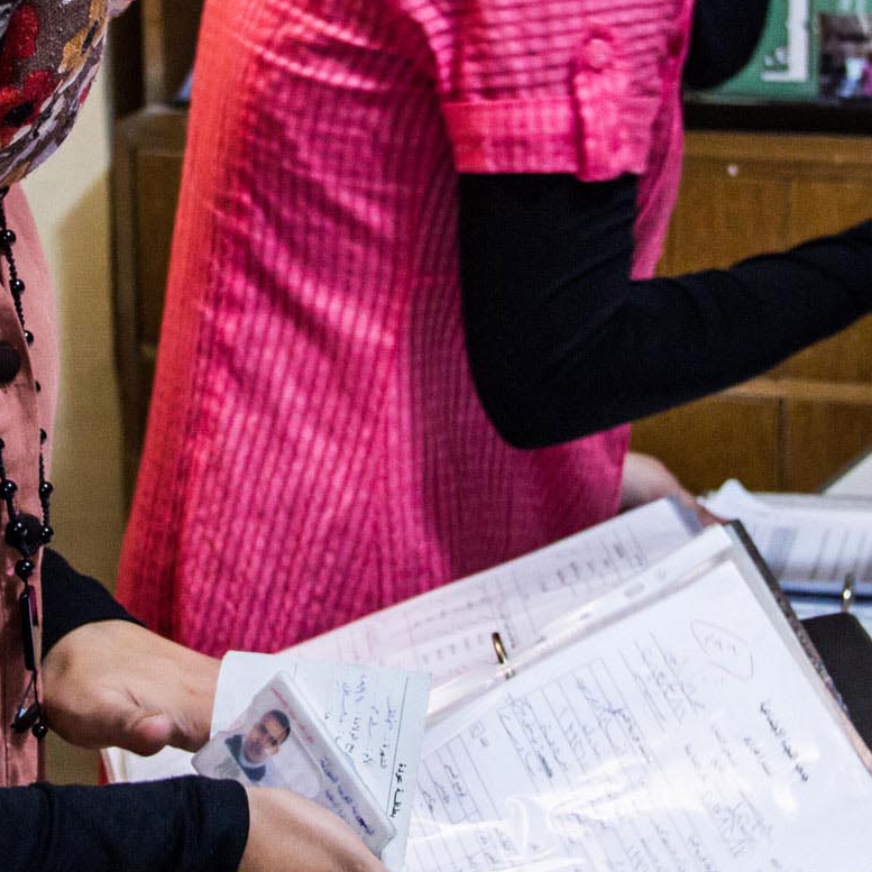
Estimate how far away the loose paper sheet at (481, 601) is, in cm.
121.0
